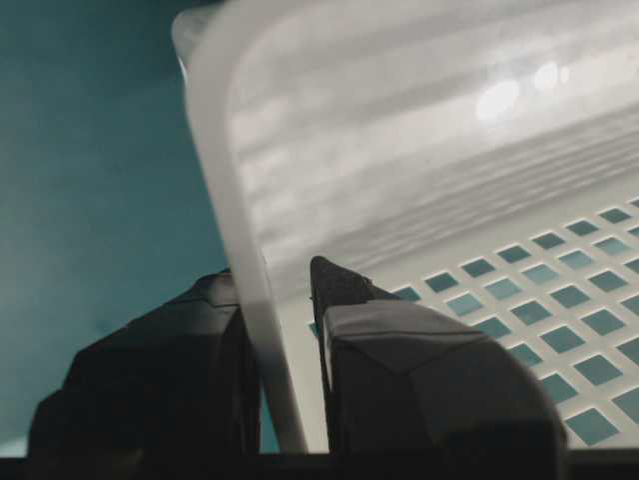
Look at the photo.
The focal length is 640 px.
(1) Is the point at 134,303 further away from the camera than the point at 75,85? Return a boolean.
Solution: true
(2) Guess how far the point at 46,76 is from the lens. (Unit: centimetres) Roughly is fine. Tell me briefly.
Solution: About 21 centimeters from the camera.
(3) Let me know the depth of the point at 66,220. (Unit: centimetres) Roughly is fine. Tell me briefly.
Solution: Approximately 23 centimeters.
